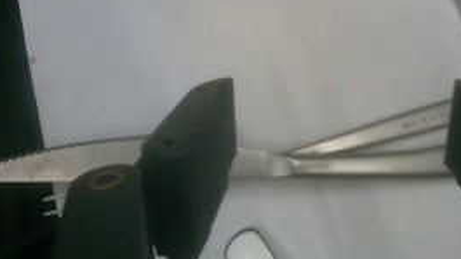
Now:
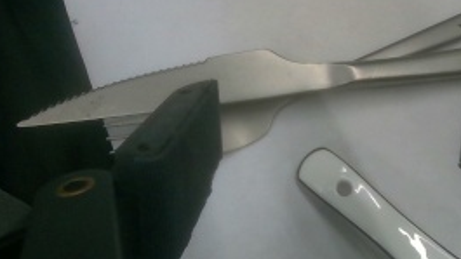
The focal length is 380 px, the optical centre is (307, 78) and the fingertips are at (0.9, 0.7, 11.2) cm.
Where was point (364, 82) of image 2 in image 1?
[303, 176]
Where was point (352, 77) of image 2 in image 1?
[291, 169]
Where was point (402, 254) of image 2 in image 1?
out of view
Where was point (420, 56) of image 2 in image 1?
[358, 154]
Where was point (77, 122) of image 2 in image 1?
[21, 183]
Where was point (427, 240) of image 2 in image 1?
out of view
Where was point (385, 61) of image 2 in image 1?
[323, 157]
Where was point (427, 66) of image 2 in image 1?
[362, 166]
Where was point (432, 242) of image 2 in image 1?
out of view
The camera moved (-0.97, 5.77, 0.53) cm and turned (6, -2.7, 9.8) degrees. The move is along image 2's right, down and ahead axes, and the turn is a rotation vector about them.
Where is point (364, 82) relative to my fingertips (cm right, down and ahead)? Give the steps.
Match in image 1: (303, 176)
Lens distortion: small
Corrected for the turn = (303, 176) rotated by (-6, 2.7, -9.8) degrees = (342, 217)
Shift in y = 217 - 82 = 135 px
Pixels from centre = 217 - 78 = 139 px
Depth = (focal length × move down - pixels from centre × move ahead) / shift = (380 × 5.77 - 139 × 0.53) / 135 = (2192.6 - 73.67) / 135 = 2118.93 / 135 = 15.7 cm
Right of the camera = (x - centre x) × depth / focal length = (364 - 307) × 15.7 / 380 = 2.4 cm
Down from the camera = (y - centre y) × depth / focal length = (82 - 78) × 15.7 / 380 = 0.2 cm
Offset = (right, down, depth) - fingertips = (2.4, 0.2, 15.7) - (0.9, 0.7, 11.2) = (1.5, -0.5, 4.5) cm
Would the fingertips close on that exact spot? no
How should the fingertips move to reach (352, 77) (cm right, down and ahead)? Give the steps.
Match in image 1: (291, 169)
Lens distortion: small
Corrected for the turn = (291, 169) rotated by (-6, 2.7, -9.8) degrees = (328, 212)
Shift in y = 212 - 77 = 135 px
Pixels from centre = 212 - 78 = 134 px
Depth = (focal length × move down - pixels from centre × move ahead) / shift = (380 × 5.77 - 134 × 0.53) / 135 = (2192.6 - 71.02) / 135 = 2121.58 / 135 = 15.7 cm
Right of the camera = (x - centre x) × depth / focal length = (352 - 307) × 15.7 / 380 = 1.9 cm
Down from the camera = (y - centre y) × depth / focal length = (77 - 78) × 15.7 / 380 = 0.0 cm
Offset = (right, down, depth) - fingertips = (1.9, 0.0, 15.7) - (0.9, 0.7, 11.2) = (1.0, -0.7, 4.5) cm
Would the fingertips close on that exact spot? no
